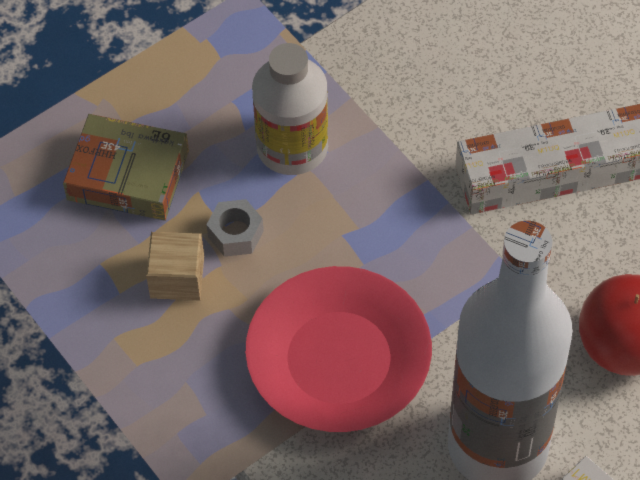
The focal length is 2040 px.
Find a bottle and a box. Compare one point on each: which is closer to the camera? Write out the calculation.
Bottle: at (509, 365), depth ≈ 134.4 cm
Box: at (126, 167), depth ≈ 162.4 cm
Compare the depths: 134.4 < 162.4
Closer to the camera: bottle
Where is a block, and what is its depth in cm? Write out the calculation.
Position in the image: (175, 266)
Edge pixels: (173, 298), (176, 233)
Size in pixels = √((176 − 173)² + (298 − 233)²) = 65 px
Physical size ≈ 5.1 cm
Distance from the camera = focal length × physical size ÷ size in pixels = 2040 × 5.1 ÷ 65 = 160.1 cm
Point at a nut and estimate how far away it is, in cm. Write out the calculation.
Position in the image: (229, 215)
Edge pixels: (207, 231), (262, 224)
Size in pixels = √((262 − 207)² + (231 − 224)²) = 55 px
Physical size ≈ 4.3 cm
Distance from the camera = focal length × physical size ÷ size in pixels = 2040 × 4.3 ÷ 55 = 159.5 cm
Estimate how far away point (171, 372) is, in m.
1.563
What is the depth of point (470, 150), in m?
1.615
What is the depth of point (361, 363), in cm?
156.0
